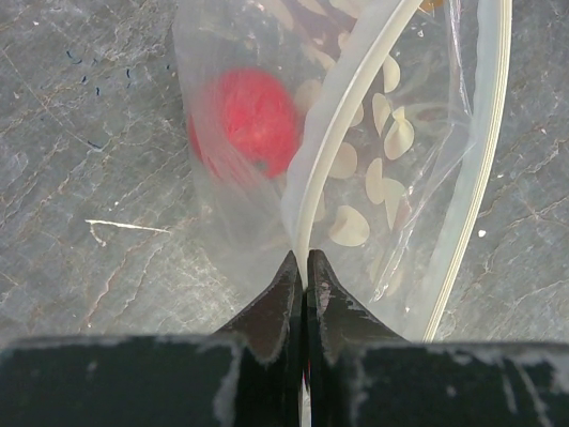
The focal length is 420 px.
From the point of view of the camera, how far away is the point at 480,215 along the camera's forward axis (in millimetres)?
370

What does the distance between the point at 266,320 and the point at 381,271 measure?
313mm

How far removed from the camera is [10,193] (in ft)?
1.118

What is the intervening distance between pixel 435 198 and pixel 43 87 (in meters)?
0.350

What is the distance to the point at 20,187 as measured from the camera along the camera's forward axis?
341 mm

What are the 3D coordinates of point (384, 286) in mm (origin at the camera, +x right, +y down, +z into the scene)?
(93, 67, 384)

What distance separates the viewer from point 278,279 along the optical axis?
11.3cm

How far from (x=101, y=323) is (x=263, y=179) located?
179mm

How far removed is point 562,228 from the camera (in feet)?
1.237

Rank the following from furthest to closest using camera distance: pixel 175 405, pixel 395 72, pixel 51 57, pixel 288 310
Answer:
pixel 395 72
pixel 51 57
pixel 288 310
pixel 175 405

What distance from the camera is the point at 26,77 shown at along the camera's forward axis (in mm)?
333

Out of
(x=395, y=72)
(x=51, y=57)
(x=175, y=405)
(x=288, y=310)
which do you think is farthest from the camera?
(x=395, y=72)

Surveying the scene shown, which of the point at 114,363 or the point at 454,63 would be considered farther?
the point at 454,63

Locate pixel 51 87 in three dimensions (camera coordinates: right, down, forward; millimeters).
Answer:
(-182, -99, 335)

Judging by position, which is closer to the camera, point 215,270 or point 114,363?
point 114,363

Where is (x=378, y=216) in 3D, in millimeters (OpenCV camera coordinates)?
(87, 3, 381)

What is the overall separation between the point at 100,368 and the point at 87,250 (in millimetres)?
348

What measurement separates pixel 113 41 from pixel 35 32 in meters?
0.058

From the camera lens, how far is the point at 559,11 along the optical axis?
14.04 inches

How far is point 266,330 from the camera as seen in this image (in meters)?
0.082

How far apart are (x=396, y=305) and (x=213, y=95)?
247 millimetres

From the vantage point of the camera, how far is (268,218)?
0.352 m
